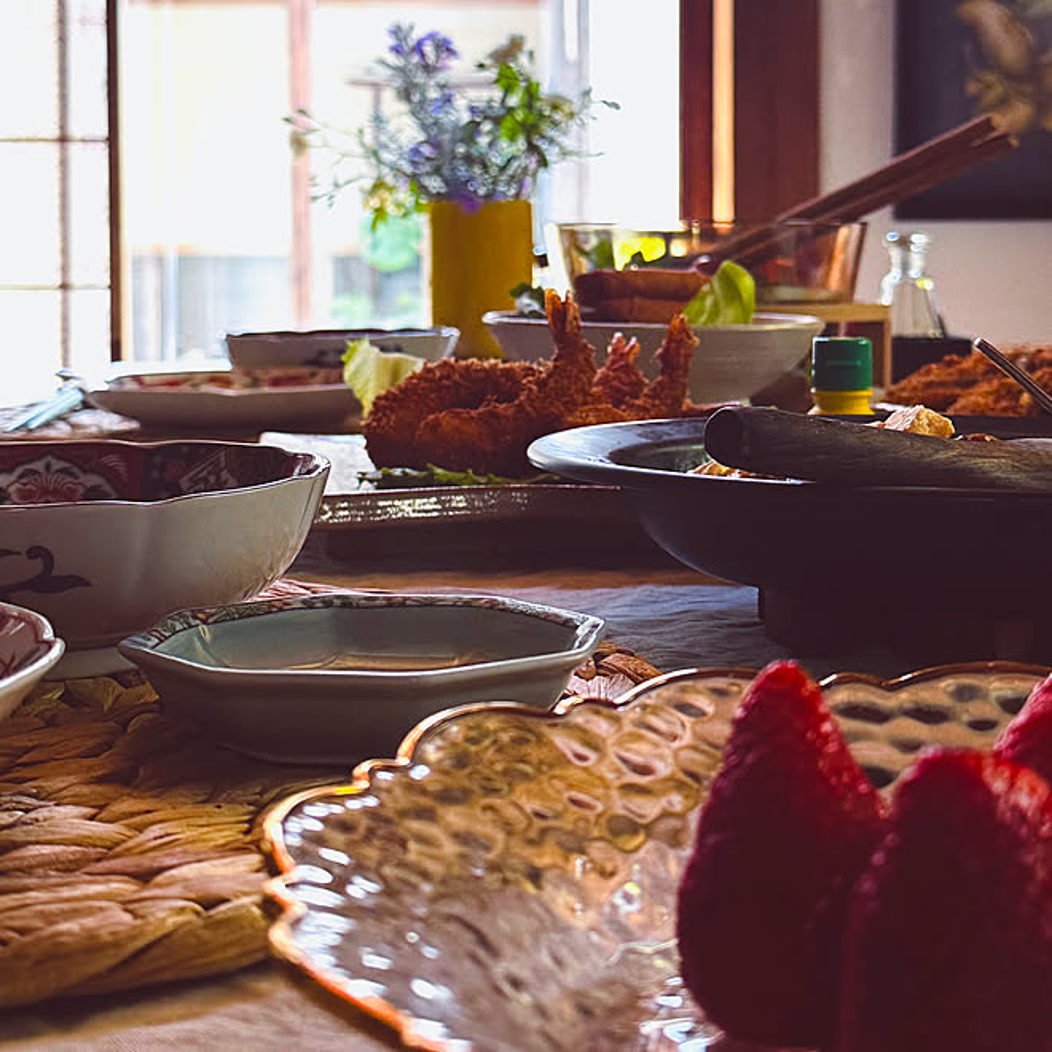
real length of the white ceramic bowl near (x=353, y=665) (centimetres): 11.7
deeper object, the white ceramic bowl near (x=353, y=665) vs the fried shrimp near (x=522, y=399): fried shrimp
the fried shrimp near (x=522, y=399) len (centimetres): 14.8
